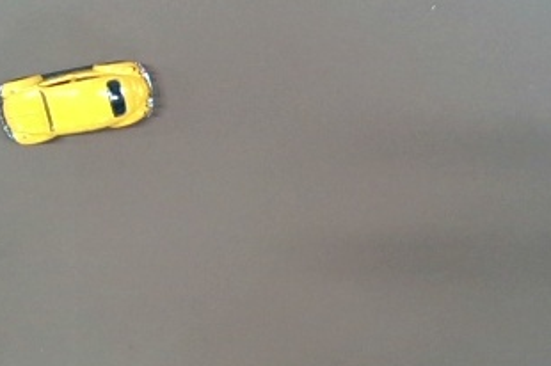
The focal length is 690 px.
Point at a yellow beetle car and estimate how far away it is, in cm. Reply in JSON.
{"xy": [96, 96], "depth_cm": 47.6}
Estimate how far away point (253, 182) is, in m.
0.533
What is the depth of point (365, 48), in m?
0.506
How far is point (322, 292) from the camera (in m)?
0.562
